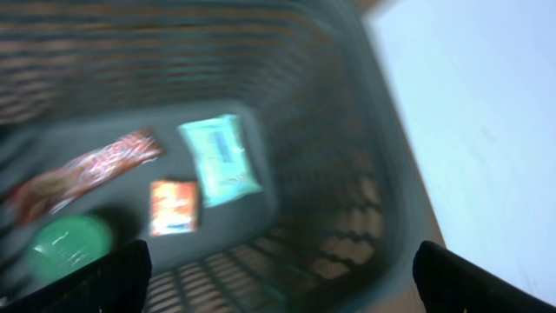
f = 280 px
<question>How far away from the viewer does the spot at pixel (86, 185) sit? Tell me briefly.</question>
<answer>Somewhere near 352 millimetres.</answer>
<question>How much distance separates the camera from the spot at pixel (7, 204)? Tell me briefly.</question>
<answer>Close to 331 millimetres.</answer>
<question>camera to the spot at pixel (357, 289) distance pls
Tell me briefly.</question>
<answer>Roughly 236 millimetres from the viewpoint.</answer>
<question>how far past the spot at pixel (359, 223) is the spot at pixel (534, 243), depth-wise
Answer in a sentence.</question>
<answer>The spot at pixel (534, 243) is 195 millimetres farther back.</answer>
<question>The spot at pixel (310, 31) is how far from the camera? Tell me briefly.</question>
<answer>Estimated at 306 millimetres.</answer>
